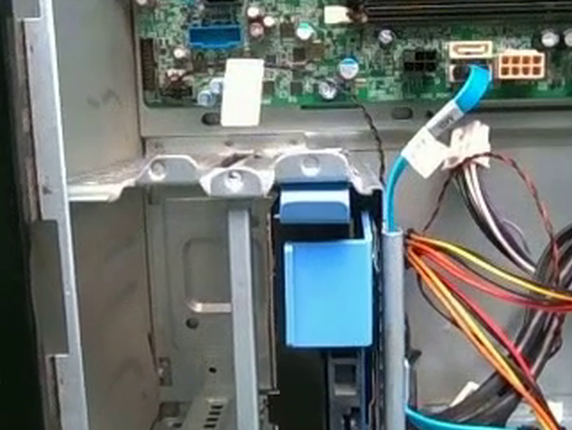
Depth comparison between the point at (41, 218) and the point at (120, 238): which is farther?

the point at (120, 238)

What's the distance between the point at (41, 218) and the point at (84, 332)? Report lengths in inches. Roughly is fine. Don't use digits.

three inches

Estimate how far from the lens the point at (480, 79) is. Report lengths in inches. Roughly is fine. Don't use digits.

ten inches

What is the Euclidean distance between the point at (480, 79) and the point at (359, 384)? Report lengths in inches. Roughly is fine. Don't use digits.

five inches

